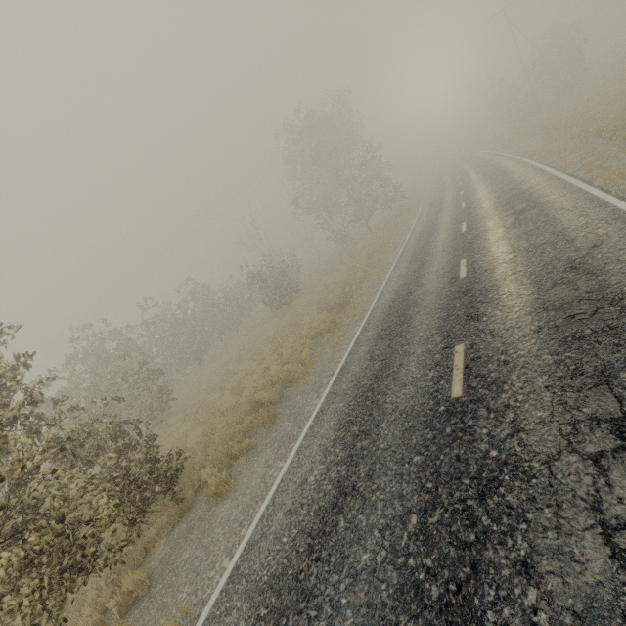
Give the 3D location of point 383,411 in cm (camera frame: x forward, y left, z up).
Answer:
(589, -133, -185)

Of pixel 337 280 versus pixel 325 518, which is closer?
pixel 325 518

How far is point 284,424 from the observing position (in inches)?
338

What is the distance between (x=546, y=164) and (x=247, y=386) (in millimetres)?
17183

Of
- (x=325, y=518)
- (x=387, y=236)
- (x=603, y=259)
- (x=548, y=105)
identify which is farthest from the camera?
(x=548, y=105)

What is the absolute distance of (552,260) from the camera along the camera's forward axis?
22.6ft

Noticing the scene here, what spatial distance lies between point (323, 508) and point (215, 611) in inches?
79.8

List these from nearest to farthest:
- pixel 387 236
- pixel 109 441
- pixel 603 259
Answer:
pixel 603 259, pixel 109 441, pixel 387 236

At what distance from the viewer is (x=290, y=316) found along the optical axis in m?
20.9

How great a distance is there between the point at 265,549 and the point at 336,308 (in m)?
11.5

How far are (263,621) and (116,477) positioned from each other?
4.14 m

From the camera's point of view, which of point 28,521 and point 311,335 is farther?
point 311,335

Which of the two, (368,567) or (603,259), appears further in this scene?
(603,259)

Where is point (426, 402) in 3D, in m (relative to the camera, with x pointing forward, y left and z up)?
(5.35, -1.95, -1.53)

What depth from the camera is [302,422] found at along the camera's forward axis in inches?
314

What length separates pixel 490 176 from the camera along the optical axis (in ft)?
66.0

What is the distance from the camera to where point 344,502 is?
4613 millimetres

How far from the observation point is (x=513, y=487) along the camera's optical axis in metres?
3.36

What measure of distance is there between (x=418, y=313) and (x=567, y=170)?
31.7 feet
